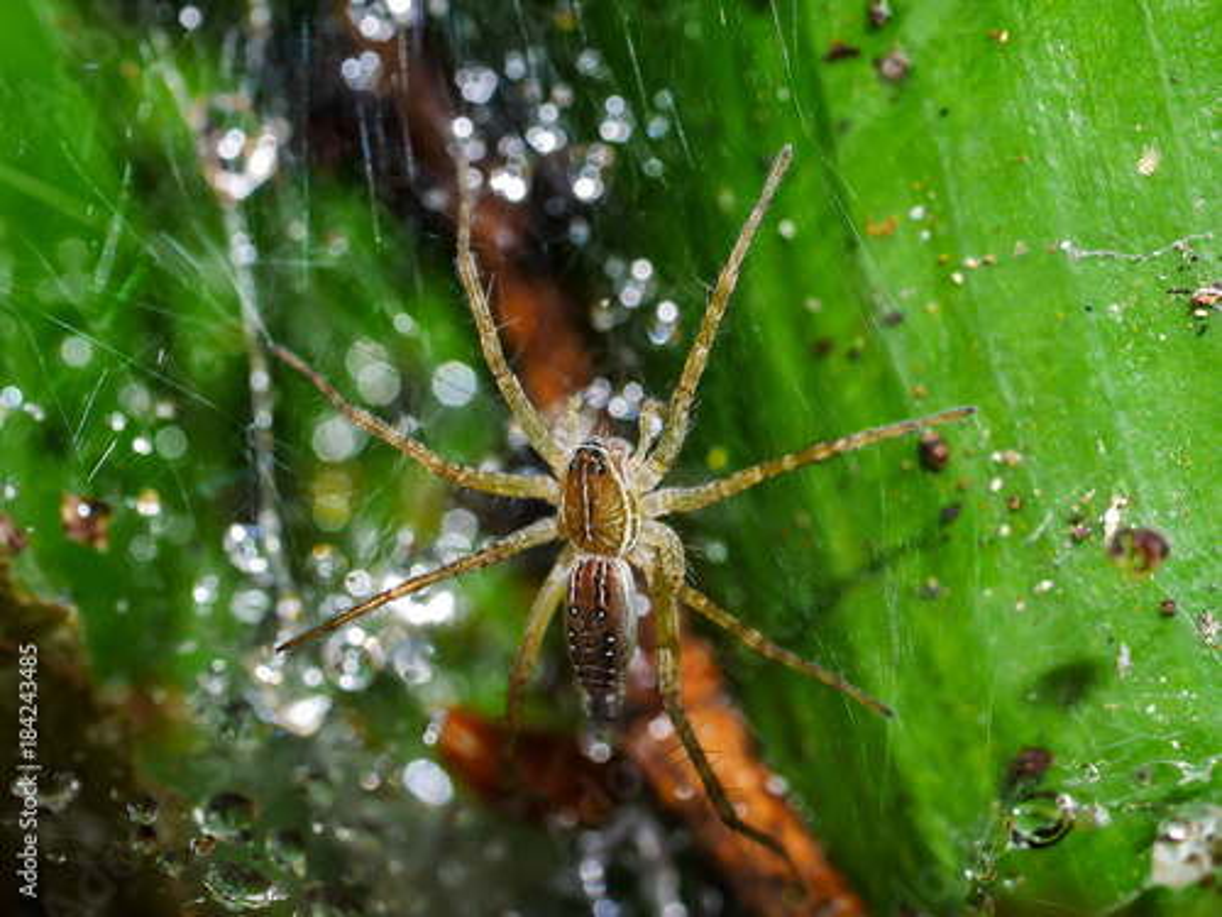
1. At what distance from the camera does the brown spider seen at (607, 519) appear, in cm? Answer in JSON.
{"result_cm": 5.9}
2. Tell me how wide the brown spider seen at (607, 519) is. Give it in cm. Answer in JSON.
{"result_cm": 3.7}
